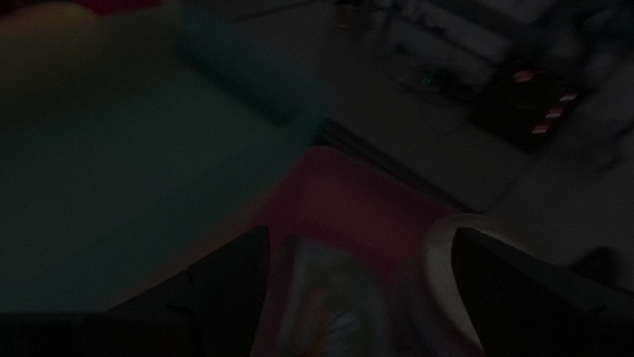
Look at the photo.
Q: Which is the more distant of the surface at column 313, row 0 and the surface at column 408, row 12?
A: the surface at column 313, row 0
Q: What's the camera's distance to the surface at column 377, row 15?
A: roughly 274.4 centimetres
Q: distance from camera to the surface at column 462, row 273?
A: roughly 9.6 centimetres
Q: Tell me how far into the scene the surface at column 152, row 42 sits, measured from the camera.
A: roughly 33.6 centimetres
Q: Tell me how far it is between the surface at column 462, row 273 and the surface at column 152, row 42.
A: roughly 34.6 centimetres
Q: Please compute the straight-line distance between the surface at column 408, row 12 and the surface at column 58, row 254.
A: roughly 267.0 centimetres
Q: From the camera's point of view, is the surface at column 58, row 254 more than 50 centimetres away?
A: nope
